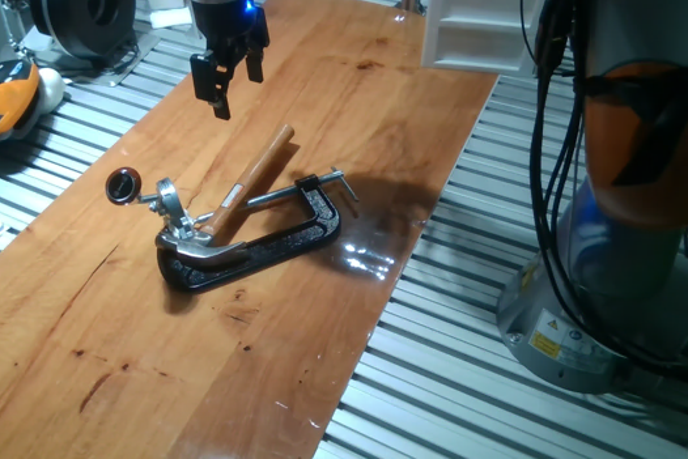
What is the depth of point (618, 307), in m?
0.664
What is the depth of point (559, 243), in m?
0.695
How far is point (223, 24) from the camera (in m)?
0.712
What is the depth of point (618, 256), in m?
0.656
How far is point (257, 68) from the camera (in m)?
0.845
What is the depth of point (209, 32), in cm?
72.5
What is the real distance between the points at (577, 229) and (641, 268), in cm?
7.7
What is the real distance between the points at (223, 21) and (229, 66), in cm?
6.3
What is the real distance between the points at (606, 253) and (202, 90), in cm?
51.5
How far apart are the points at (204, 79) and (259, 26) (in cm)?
12.9
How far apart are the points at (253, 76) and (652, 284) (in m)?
0.570
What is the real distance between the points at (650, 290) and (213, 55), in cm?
56.9
